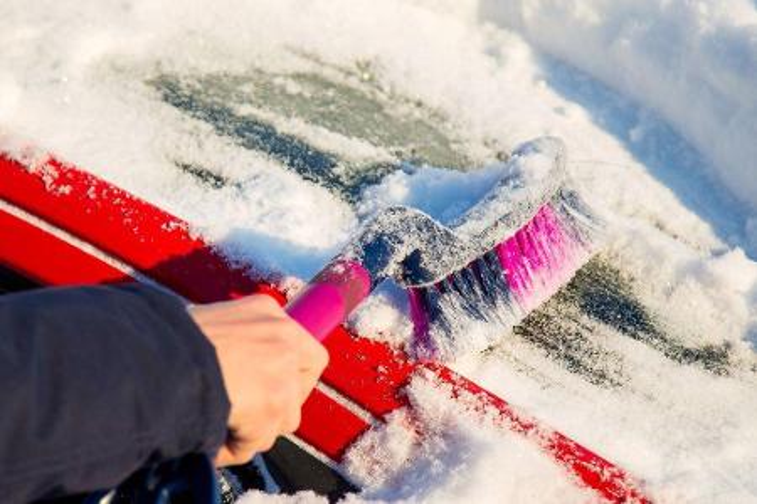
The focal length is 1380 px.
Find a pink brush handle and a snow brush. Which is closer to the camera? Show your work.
Pink brush handle: pixel (330, 298), depth ≈ 78.5 cm
Snow brush: pixel (466, 259), depth ≈ 88.1 cm
Depths: 78.5 < 88.1
Answer: pink brush handle
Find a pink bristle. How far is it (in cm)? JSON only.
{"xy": [505, 279], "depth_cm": 91.1}
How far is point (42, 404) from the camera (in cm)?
57.9
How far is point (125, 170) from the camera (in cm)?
95.5
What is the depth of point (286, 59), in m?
1.18
